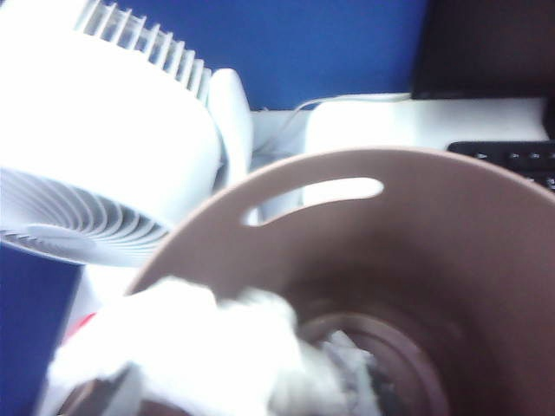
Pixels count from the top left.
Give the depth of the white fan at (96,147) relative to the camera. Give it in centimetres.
~23.7 centimetres.
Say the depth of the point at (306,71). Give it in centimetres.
~46.1 centimetres.
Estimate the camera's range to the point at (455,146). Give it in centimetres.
~41.7 centimetres.
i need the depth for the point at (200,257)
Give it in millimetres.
~187 millimetres.
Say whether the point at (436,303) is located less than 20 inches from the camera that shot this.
Yes.
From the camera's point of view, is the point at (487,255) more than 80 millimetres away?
Yes.
